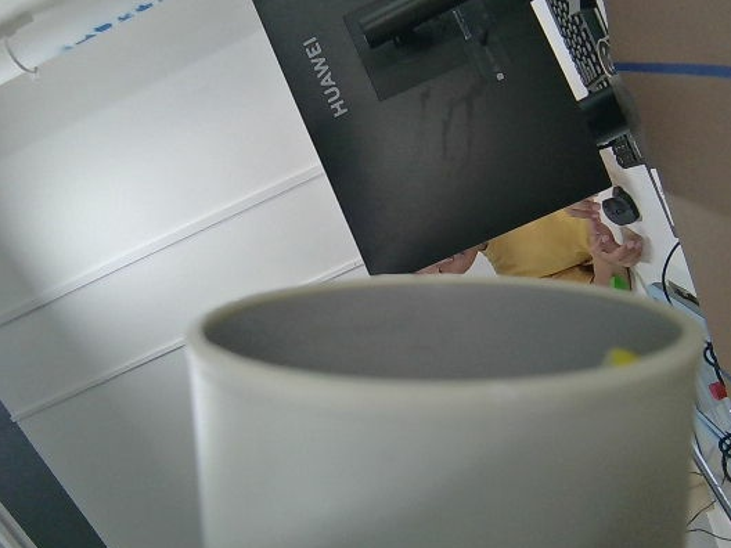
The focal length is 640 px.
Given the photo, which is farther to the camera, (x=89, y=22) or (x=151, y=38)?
(x=151, y=38)

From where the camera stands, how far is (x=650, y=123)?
26.02 inches

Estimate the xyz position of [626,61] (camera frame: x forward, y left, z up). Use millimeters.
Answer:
(642, -265, 216)

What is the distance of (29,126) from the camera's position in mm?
2501

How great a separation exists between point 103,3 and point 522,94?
1.75 m

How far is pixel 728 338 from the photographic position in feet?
2.34

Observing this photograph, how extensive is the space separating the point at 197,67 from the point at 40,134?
26.39 inches

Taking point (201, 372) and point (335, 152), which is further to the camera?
point (335, 152)

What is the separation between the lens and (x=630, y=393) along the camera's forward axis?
0.08 m

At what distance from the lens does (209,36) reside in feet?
8.02

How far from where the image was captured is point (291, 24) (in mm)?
803

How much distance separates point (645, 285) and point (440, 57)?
790mm

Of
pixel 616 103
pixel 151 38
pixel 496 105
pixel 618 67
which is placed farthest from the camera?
pixel 151 38

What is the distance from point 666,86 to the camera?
1.921 ft

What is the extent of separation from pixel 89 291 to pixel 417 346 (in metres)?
2.80

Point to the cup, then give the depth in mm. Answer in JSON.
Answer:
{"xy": [445, 447], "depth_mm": 74}

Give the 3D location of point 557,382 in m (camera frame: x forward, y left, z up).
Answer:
(0.079, -0.024, -0.013)

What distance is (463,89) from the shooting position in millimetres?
777
